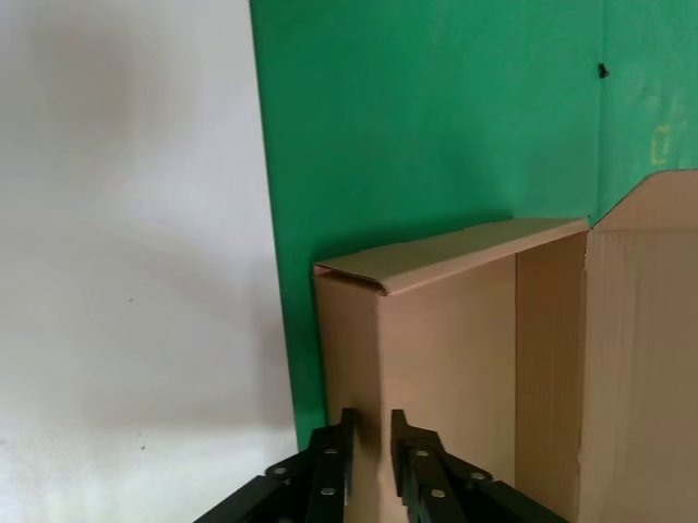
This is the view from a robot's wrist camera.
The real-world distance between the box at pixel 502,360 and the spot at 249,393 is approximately 20 cm.
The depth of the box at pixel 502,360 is 31 cm.
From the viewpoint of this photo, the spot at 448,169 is 26 cm away.
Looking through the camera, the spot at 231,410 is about 19 cm away.
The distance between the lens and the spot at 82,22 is 14 cm.
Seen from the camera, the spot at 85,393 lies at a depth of 15 cm.
